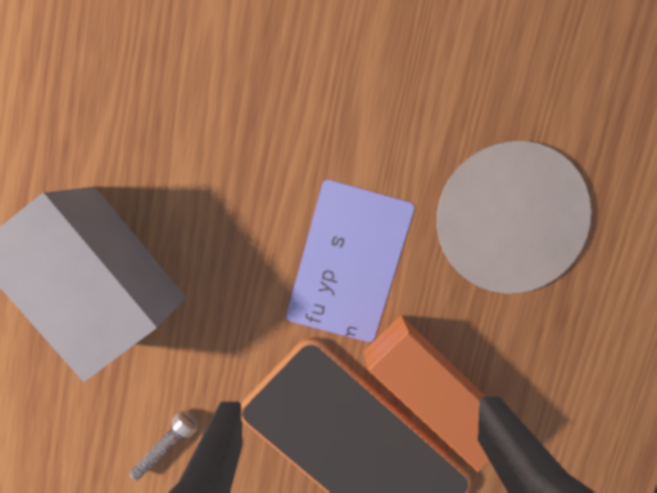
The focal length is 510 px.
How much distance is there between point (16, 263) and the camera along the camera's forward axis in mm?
243

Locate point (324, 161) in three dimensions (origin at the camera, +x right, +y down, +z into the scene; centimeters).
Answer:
(-0.3, -4.8, 28.9)

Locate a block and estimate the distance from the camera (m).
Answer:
(429, 387), 0.281 m

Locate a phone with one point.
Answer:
[345,429]

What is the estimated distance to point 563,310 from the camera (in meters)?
0.304

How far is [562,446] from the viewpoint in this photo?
319 mm

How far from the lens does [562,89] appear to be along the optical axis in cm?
28.2

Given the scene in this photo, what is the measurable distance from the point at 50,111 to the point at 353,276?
0.193 metres

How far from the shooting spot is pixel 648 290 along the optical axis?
0.992 ft

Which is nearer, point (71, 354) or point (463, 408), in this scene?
point (71, 354)

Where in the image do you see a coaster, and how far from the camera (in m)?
[513, 217], 0.290 m

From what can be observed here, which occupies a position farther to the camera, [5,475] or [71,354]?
[5,475]

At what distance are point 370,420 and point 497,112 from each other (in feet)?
0.632

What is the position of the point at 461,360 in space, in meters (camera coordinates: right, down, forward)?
(0.080, 0.069, 0.309)

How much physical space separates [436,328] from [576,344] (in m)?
0.085

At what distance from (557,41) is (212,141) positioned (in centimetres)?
19.7

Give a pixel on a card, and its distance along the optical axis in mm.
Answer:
(349,261), 298 mm

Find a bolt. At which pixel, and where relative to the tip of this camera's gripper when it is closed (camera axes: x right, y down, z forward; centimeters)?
(158, 451), offset (-11.0, 8.0, 18.4)

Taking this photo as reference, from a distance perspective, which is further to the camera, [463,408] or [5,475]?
[5,475]

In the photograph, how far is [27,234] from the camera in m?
0.241

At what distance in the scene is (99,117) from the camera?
284 mm

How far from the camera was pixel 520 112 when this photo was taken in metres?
0.284
